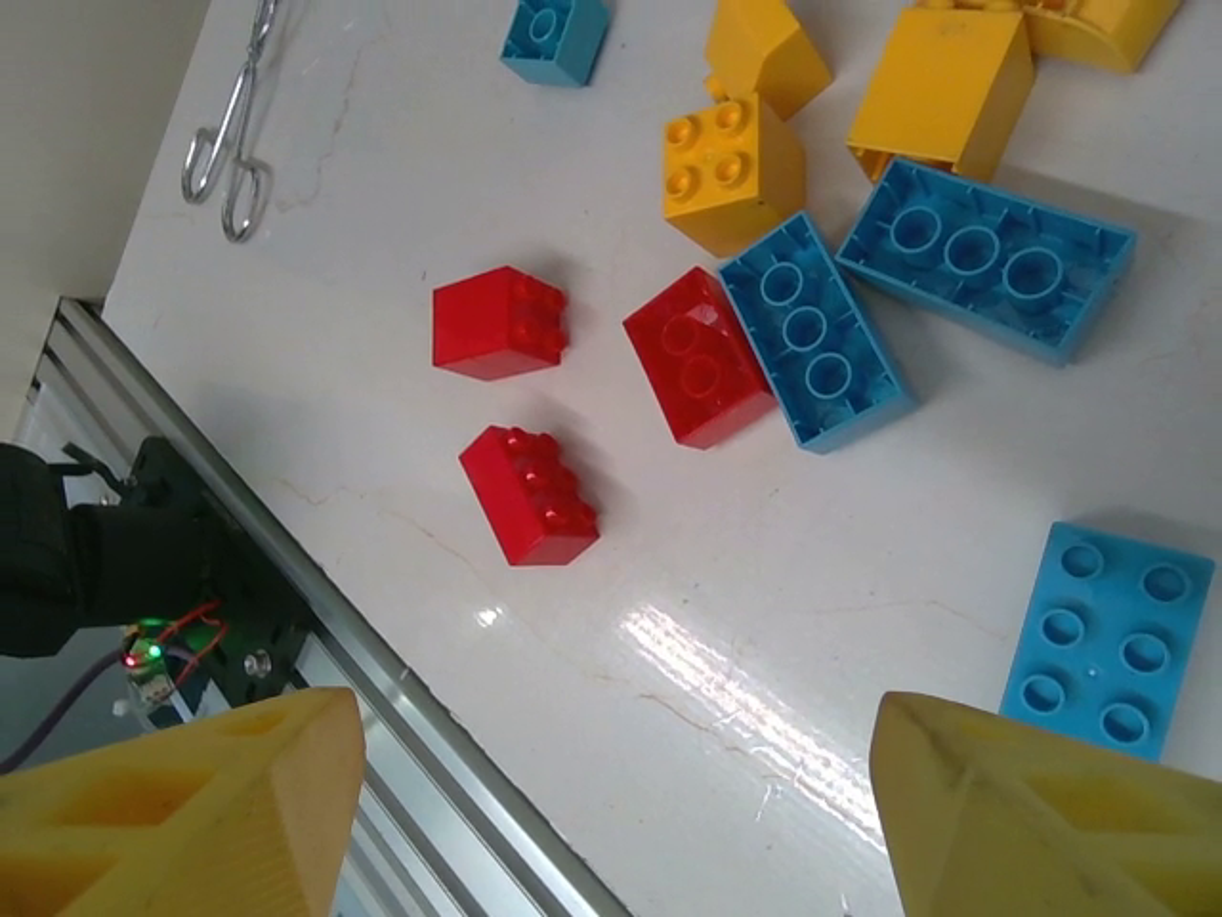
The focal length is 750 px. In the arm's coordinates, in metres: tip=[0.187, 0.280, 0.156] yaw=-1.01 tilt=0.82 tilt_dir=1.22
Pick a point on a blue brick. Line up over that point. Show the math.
Blue brick: pixel (999, 262)
Spot straight below the gripper: (894, 643)
Gap right in the image ≈ 0.036 m
Gap up in the image ≈ 0.098 m
Image right, in the arm's axes = (cos(yaw), sin(yaw)) = (cos(-1.01), sin(-1.01)) = (0.532, -0.847)
Image up, in the arm's axes = (-sin(yaw), cos(yaw)) = (0.847, 0.532)
Move = gap right · image right + gap up · image up = 0.036 · (0.532, -0.847) + 0.098 · (0.847, 0.532) = (0.102, 0.022) m
Target = tip + move = (0.187, 0.280) + (0.102, 0.022) = (0.289, 0.302) m
Distance to move = √(0.102² + 0.022²) = 0.104 m
Lined up before moving (within 0.02 m)? 0.104 ≥ 0.02, so no
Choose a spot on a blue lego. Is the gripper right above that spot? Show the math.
Blue lego: pixel (1117, 602)
Spot straight below the gripper: (894, 643)
Gap right in the image ≈ 0.054 m
Gap up in the image ≈ 0.013 m
Image right, in the arm's axes = (cos(yaw), sin(yaw)) = (cos(-1.01), sin(-1.01)) = (0.532, -0.847)
Image up, in the arm's axes = (-sin(yaw), cos(yaw)) = (0.847, 0.532)
Move = gap right · image right + gap up · image up = 0.054 · (0.532, -0.847) + 0.013 · (0.847, 0.532) = (0.040, -0.039) m
Target = tip + move = (0.187, 0.280) + (0.040, -0.039) = (0.227, 0.241) m
Distance to move = √(0.040² + (-0.039)²) = 0.056 m
Lined up (within 0.02 m)? 0.056 ≥ 0.02, so no
